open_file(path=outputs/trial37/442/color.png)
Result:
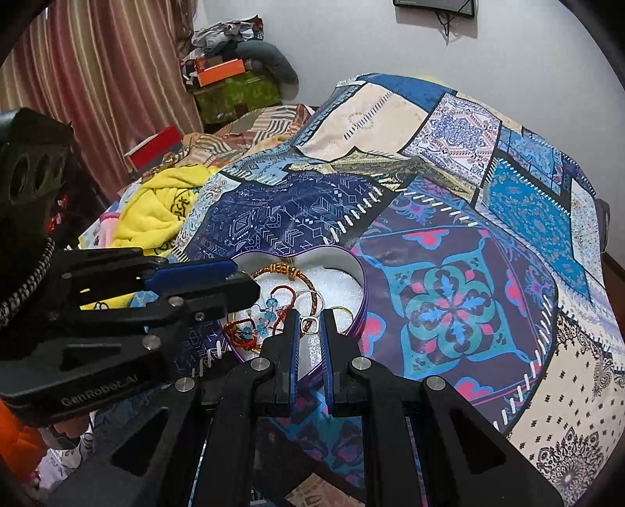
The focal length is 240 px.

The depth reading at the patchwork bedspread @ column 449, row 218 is 7 inches.
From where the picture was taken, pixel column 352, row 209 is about 8 inches away.
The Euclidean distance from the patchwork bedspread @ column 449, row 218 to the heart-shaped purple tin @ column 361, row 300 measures 5 inches.
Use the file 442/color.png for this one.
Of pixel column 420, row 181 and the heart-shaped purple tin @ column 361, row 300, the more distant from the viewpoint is pixel column 420, row 181.
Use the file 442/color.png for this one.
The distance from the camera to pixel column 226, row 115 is 50 inches.
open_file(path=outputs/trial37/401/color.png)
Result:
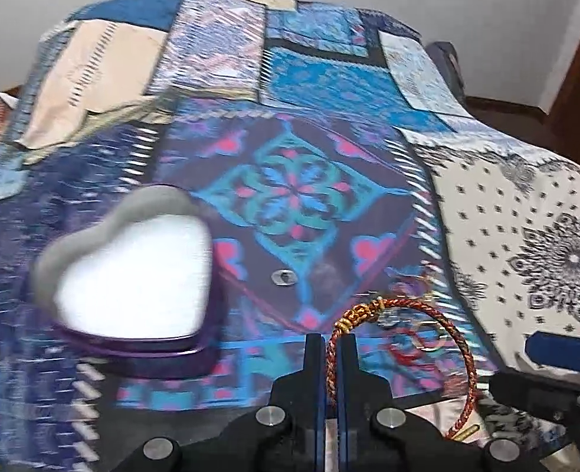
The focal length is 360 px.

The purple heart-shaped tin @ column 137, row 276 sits 6 inches from the camera.
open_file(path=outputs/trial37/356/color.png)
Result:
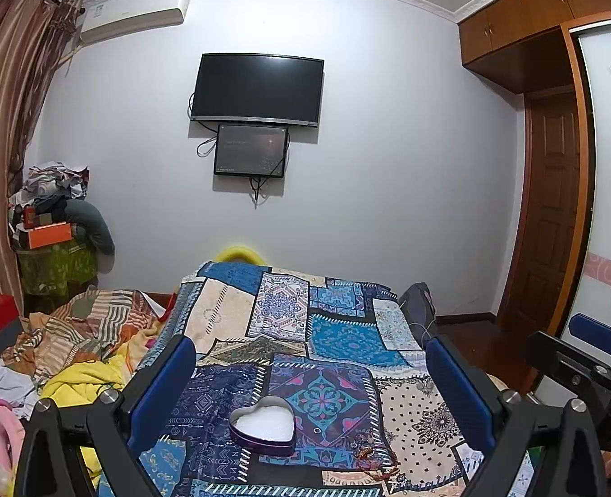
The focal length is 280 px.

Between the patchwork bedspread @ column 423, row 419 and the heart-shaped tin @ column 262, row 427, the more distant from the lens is the patchwork bedspread.
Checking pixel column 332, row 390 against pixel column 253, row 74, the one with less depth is pixel column 332, row 390.
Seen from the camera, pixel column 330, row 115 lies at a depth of 59 inches.
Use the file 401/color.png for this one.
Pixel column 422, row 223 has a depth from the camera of 9 inches.
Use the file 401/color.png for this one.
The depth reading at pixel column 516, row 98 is 66 inches.
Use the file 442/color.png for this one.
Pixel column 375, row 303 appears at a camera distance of 6 inches.
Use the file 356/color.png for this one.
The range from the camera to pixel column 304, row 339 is 28 inches.
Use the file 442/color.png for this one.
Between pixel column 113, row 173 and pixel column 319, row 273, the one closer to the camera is pixel column 319, row 273.
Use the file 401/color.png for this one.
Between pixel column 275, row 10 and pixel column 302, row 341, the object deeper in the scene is pixel column 275, row 10.
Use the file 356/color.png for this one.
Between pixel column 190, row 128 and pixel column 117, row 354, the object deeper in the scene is pixel column 190, row 128.
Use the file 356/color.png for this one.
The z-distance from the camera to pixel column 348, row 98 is 58 inches.
